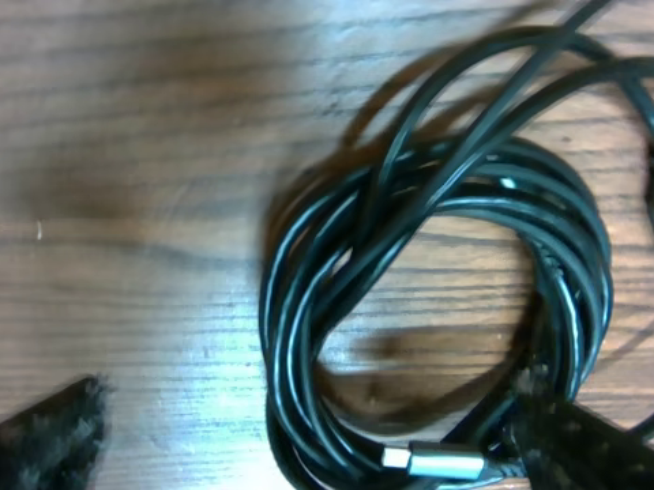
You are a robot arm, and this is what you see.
> To push the silver connector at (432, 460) off the farther of the photo's left and right edges, which side of it do I poke, right or left?
A) left
B) right
B) right
> Splitting the photo down the middle, which half would be wrong to throw away if the silver connector is needed, right or left?
A) right
B) left
A) right
